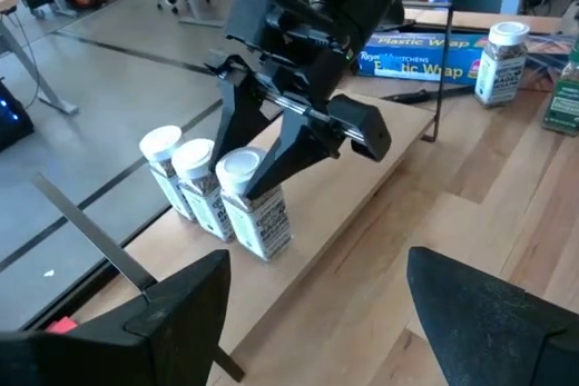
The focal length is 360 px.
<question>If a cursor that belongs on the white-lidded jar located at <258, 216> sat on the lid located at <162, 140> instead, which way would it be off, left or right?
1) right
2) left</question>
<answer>2</answer>
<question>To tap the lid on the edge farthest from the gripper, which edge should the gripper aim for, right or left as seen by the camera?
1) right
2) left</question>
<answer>2</answer>
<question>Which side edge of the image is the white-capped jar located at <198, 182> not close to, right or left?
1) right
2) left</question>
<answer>1</answer>
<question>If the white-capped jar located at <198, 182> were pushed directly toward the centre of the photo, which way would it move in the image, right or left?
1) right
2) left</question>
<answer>1</answer>
